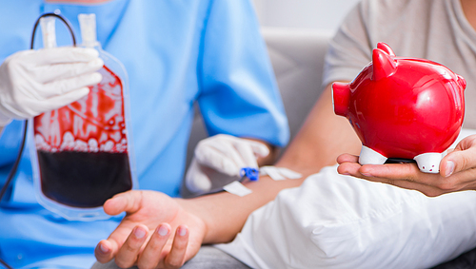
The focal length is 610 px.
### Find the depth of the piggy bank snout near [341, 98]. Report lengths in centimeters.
That's 66.2 cm.

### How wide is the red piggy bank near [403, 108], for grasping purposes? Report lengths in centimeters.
That'd be about 11.4 cm.

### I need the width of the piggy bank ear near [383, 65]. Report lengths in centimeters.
Probably around 2.4 cm.

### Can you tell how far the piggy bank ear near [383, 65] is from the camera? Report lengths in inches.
The depth is 24.5 in.

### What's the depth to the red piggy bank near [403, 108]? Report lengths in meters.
0.622 m, roughly.

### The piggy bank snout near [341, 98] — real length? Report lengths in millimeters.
36 mm end to end.

